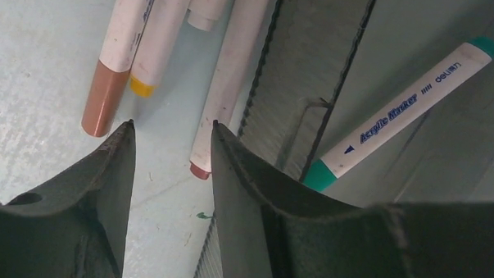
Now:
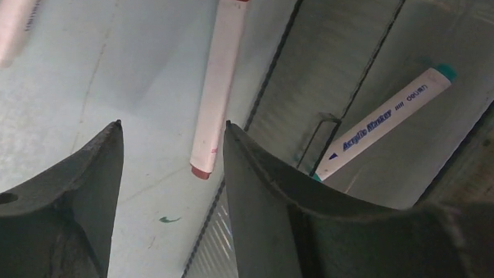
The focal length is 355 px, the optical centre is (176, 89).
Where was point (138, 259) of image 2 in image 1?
[170, 256]
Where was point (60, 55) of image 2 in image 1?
[96, 33]
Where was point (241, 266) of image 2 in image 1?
on the gripper
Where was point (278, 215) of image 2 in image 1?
on the gripper
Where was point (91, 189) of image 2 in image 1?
on the gripper
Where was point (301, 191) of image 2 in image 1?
on the gripper
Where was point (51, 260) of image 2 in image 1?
on the gripper
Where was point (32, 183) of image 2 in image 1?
on the gripper
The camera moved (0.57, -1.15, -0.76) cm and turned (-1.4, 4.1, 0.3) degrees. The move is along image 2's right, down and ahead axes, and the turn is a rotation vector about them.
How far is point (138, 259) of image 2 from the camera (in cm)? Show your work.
Match in image 1: (170, 256)
Lens distortion: small
Without the rotation = (170, 256) rotated by (1.4, -4.1, -0.3) degrees = (146, 246)
Disparity in y = 246 - 259 = -13 px
Pixels from centre = 246 - 89 = 157 px
Depth = (focal length · move down - pixels from centre · move ahead) / disparity = (355 · (-1.15) - 157 · (-0.76)) / (-13) = (-408.25 - (-119.32)) / (-13) = -288.93 / (-13) = 22.2 cm
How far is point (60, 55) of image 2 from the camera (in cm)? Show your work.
Match in image 1: (96, 33)
Lens distortion: small
Without the rotation = (96, 33) rotated by (1.4, -4.1, -0.3) degrees = (68, 23)
Disparity in y = 23 - 55 = -32 px
Pixels from centre = 23 - 89 = -66 px
Depth = (focal length · move down - pixels from centre · move ahead) / disparity = (355 · (-1.15) - (-66) · (-0.76)) / (-32) = (-408.25 - 50.16) / (-32) = -458.41 / (-32) = 14.3 cm
